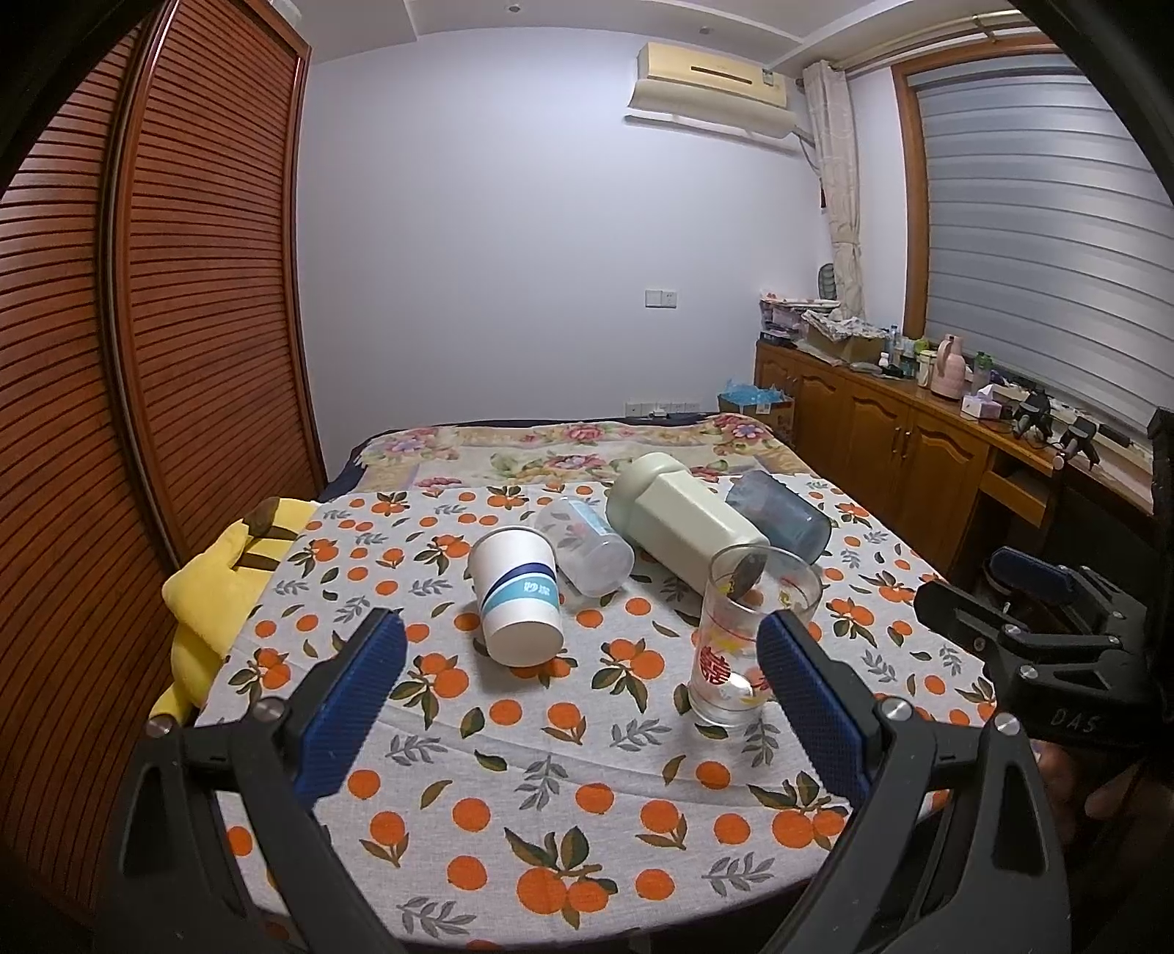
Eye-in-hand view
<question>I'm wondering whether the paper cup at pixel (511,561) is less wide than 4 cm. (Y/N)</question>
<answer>N</answer>
